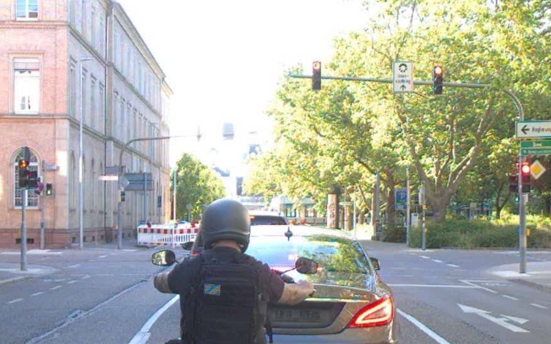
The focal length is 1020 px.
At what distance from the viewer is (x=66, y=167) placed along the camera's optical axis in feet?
158

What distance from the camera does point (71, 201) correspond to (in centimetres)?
5051

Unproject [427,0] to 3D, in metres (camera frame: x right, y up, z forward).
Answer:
(3.52, 3.77, 23.93)

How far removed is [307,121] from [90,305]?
62.1 meters

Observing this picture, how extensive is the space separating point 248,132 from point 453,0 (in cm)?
2840

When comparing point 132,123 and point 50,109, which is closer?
point 50,109

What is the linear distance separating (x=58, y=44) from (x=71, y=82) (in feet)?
8.94

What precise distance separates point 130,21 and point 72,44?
16443mm

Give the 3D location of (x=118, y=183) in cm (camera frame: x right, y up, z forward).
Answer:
(-977, -68, 6350)

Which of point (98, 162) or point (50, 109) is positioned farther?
point (98, 162)

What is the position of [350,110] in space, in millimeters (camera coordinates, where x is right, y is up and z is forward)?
(5067, 3990, 69876)

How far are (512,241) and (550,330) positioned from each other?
38.3 meters

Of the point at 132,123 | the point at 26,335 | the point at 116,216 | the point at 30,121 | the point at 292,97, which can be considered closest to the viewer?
the point at 26,335

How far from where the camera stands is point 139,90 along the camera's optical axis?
76.4 m

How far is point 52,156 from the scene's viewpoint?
48.2 metres

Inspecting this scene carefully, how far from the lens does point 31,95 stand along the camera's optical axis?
178 feet

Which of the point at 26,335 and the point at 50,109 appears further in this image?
the point at 50,109

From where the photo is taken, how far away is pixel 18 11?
4873 cm

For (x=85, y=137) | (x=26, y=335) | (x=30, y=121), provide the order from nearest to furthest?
(x=26, y=335), (x=30, y=121), (x=85, y=137)

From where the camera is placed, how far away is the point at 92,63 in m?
55.4

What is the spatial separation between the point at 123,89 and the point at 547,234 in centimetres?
2871

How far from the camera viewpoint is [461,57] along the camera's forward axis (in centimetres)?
4999

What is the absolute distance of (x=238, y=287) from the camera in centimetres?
485
